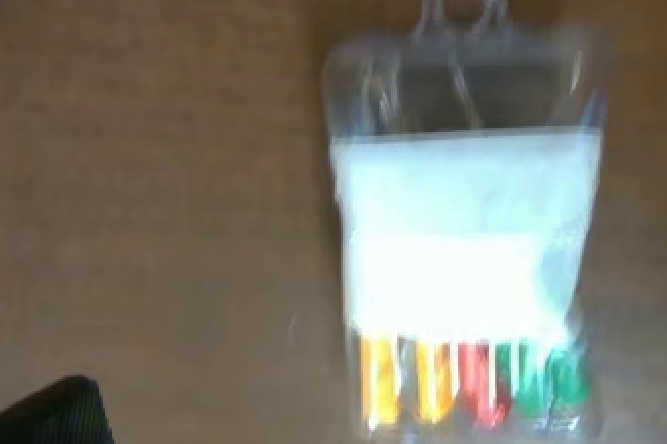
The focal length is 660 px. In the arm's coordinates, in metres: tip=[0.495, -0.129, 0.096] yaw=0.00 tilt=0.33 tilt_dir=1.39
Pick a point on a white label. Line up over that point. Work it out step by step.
White label: at (467, 246)
Going straight down, the gripper lands at: (399, 283)
Offset right in the picture ≈ 0.016 m
Offset up in the picture ≈ 0.010 m
Picture right, in the arm's axes = (cos(yaw), sin(yaw)) = (cos(0.00), sin(0.00)) = (1.000, 0.000)
Picture up, in the arm's axes = (-sin(yaw), cos(yaw)) = (0.000, 1.000)
Move = offset right × picture right + offset up × picture up = 0.016 × (1.000, 0.000) + 0.010 × (0.000, 1.000) = (0.016, 0.010) m
Goal = tip + move = (0.495, -0.129) + (0.016, 0.010) = (0.511, -0.119) m
Length of the move = √(0.016² + 0.010²) = 0.019 m
Already lined up (within 0.02 m)? 0.019 < 0.02, so yes
